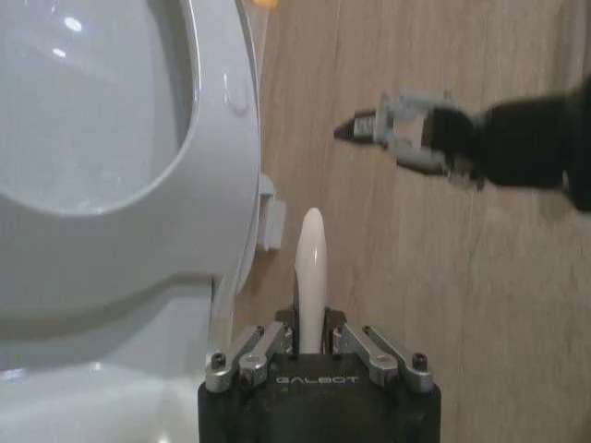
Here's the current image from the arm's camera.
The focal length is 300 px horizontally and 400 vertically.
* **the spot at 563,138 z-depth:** 20cm.
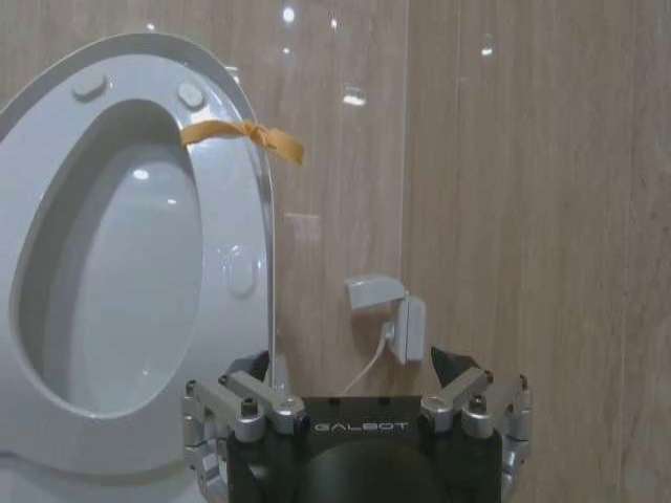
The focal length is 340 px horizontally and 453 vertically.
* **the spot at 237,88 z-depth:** 49cm.
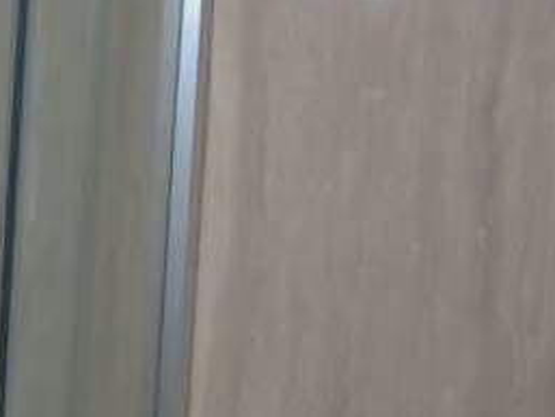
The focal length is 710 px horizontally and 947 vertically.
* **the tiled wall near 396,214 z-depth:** 85cm.
